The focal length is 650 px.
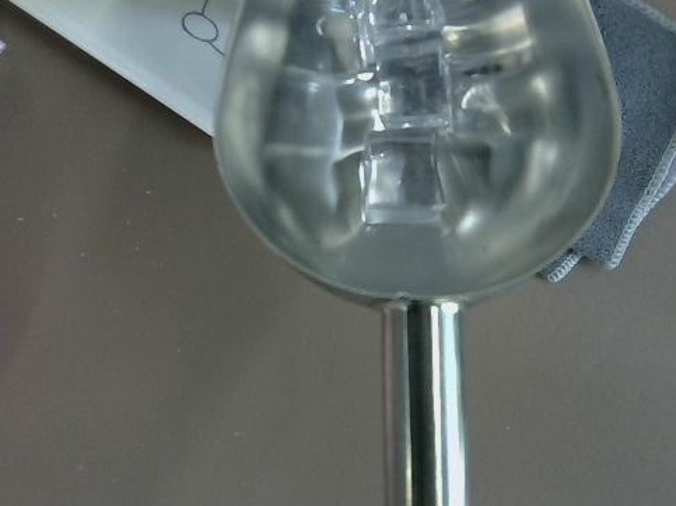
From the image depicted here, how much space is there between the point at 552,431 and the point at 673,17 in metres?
0.223

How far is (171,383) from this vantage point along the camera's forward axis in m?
0.341

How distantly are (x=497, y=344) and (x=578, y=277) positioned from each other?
0.055m

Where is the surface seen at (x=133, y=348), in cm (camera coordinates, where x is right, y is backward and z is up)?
(-10.5, -34.1, -5.0)

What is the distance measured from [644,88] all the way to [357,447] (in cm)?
23.5

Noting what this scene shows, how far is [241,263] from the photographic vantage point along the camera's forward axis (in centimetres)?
33.6

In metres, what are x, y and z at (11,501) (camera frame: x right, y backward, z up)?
(-0.171, -0.348, -0.130)

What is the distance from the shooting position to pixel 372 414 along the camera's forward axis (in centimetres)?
33.9

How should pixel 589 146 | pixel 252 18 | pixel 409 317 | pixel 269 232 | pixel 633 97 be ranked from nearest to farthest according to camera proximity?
pixel 409 317, pixel 269 232, pixel 252 18, pixel 589 146, pixel 633 97

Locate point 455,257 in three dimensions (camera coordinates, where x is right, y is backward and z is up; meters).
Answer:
(0.026, -0.145, -0.001)

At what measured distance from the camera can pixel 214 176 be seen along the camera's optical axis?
1.094ft

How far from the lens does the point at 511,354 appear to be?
0.335m

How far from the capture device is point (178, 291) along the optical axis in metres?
0.338

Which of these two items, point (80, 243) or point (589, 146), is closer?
point (589, 146)

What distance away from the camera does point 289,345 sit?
1.109ft

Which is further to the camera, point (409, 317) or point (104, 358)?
point (104, 358)

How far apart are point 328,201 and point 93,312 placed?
230 mm

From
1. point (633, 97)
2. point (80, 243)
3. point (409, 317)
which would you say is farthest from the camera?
point (80, 243)

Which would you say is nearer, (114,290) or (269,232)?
(269,232)

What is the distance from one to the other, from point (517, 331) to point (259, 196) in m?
0.220

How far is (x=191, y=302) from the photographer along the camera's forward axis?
33.8 centimetres

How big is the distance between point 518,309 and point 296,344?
11.7 centimetres

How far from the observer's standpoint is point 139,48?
325 millimetres
